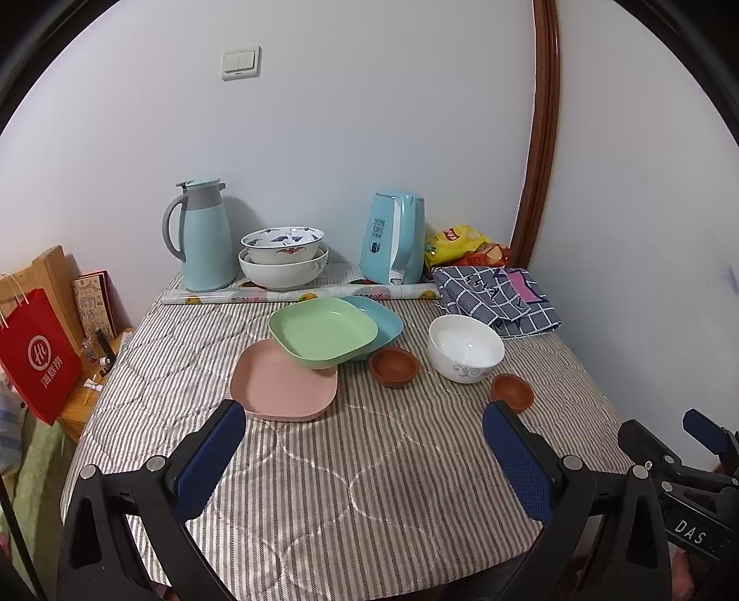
I want to know how far the spot at pixel 350,266 is from the camera. In mm, please. Use a full sentence.
Along the camera's viewing axis, the spot at pixel 350,266 is 703 mm out.

In this image, which is closer: the spot at pixel 467,334 or the spot at pixel 371,432? Use a full sentence.
From the camera's viewpoint, the closer of the spot at pixel 467,334 and the spot at pixel 371,432 is the spot at pixel 371,432.

Out of the spot at pixel 394,157 and the spot at pixel 366,401, which one is the farther away? Use a full sentence.
Between the spot at pixel 394,157 and the spot at pixel 366,401, the more distant from the lens is the spot at pixel 394,157.

Find the distance between the spot at pixel 257,96 and the camera. In mm, please. Use a full sentence.
In camera coordinates, the spot at pixel 257,96 has a depth of 456 mm.

How far are the spot at pixel 404,138 and the spot at pixel 467,334 from each other? In mm, please. Use a full sentence.
The actual distance between the spot at pixel 404,138 and the spot at pixel 467,334 is close to 483 mm.

Distance between the spot at pixel 366,401 and the spot at pixel 394,157 please
In mm, please. Use a full sentence.
The spot at pixel 366,401 and the spot at pixel 394,157 are 555 mm apart.

How far off is the spot at pixel 404,138 from whoever took this picture? In mm, please. Answer in a sentence.
The distance from the camera to the spot at pixel 404,138 comes out to 577 mm.

I need the actual distance from the spot at pixel 350,266 to the spot at pixel 371,432, not the on-screen one. In mm, please. Use a full sentence.
Between the spot at pixel 350,266 and the spot at pixel 371,432, the distance is 466 mm.

